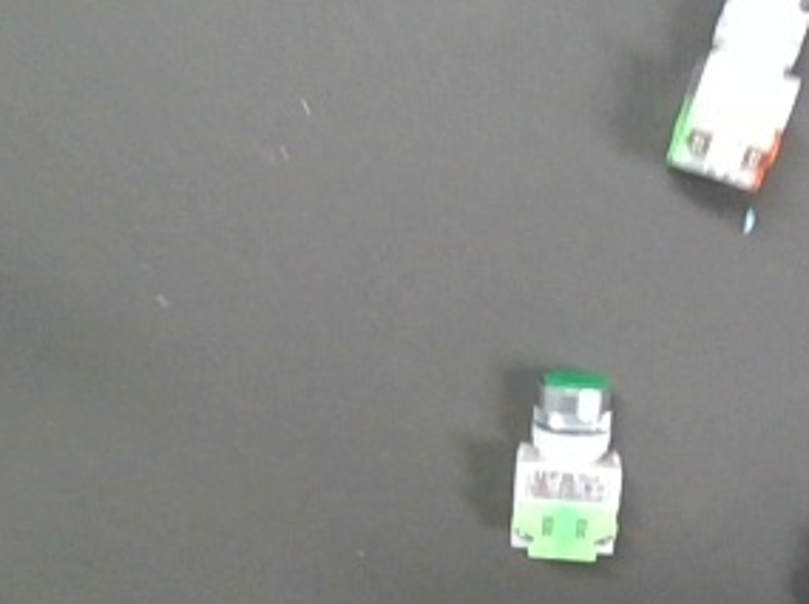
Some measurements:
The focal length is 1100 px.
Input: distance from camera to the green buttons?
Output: About 37.8 centimetres.
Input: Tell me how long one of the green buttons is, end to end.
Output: About 6.6 centimetres.
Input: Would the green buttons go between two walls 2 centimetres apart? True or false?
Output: False.
